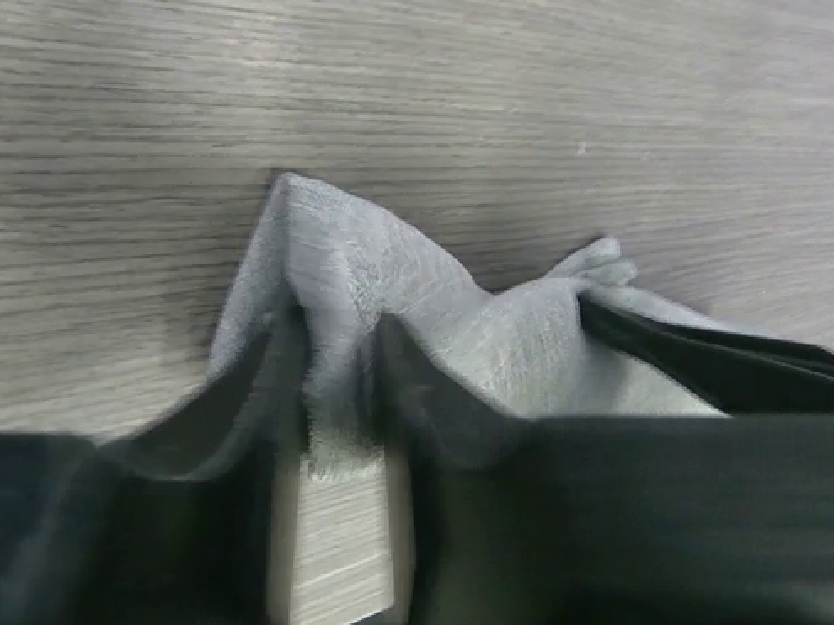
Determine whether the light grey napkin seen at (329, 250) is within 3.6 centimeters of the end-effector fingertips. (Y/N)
Y

